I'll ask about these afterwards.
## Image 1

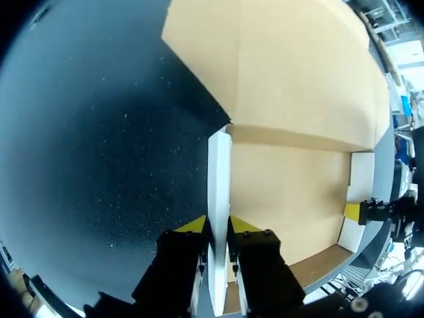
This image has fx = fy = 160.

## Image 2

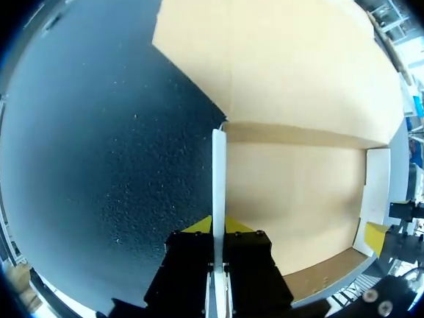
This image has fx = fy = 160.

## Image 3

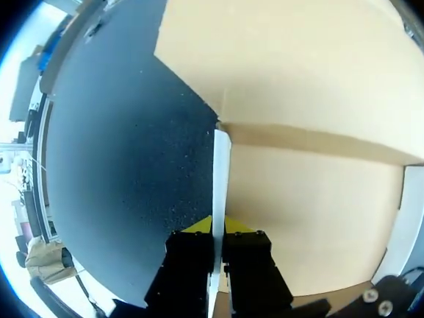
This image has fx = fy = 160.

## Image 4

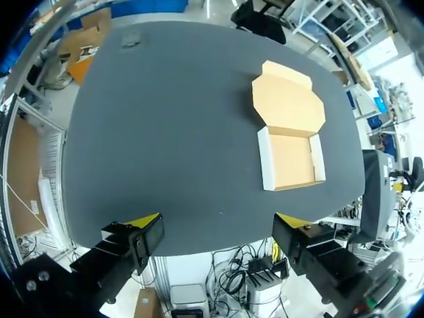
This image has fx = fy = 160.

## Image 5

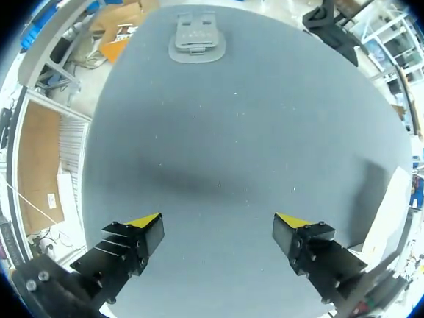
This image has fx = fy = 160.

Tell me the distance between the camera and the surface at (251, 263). 6.8 inches from the camera.
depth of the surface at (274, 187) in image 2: Depth: 4.4 inches.
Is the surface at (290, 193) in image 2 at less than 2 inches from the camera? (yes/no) No.
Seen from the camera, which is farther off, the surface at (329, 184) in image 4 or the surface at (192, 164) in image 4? The surface at (329, 184) in image 4 is more distant.
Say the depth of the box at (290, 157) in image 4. It's about 14.9 inches away.
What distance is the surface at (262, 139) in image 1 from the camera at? Approximately 4.2 inches.
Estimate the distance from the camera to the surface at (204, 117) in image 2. The depth is 4.3 inches.
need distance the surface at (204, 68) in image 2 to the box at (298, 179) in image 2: ~4.7 inches
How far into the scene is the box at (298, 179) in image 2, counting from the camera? I'd say 4.5 inches.
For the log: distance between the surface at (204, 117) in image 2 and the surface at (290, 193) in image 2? I get 3.5 inches.
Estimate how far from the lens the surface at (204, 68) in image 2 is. Looks like 4.3 inches.
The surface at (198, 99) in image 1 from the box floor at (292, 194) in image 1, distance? 4.6 inches or so.
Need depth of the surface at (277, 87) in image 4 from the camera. Somewhere near 13.3 inches.
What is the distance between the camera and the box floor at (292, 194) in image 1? Somewhere near 5.1 inches.
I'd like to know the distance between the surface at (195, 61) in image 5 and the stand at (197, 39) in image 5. roughly 1.4 inches
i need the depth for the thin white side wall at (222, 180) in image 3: 3.3 inches or so.
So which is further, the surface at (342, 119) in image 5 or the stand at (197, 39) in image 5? The surface at (342, 119) in image 5 is farther.
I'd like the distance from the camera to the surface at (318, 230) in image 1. 5.5 inches, roughly.
